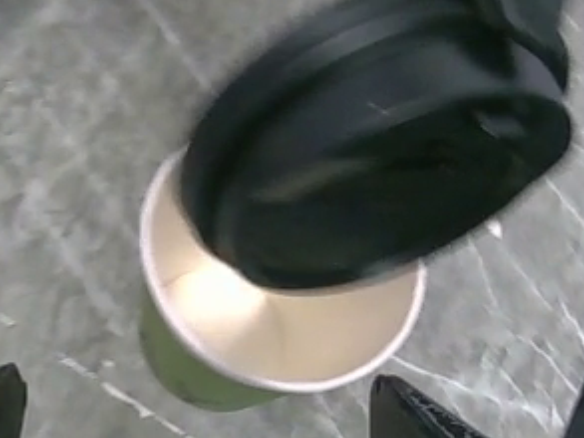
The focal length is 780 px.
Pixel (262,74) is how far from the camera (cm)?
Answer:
14.4 cm
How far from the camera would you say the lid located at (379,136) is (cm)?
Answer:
14.0 cm
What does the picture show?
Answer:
A blurry black lid-like object is held above an open, empty-looking cup on a grey marbled surface.
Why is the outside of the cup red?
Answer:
It's green, not red.
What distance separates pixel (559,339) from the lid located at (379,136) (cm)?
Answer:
28.0 cm
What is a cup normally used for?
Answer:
Holding drinks.
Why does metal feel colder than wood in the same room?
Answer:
Metal conducts heat away from your skin faster than wood does.
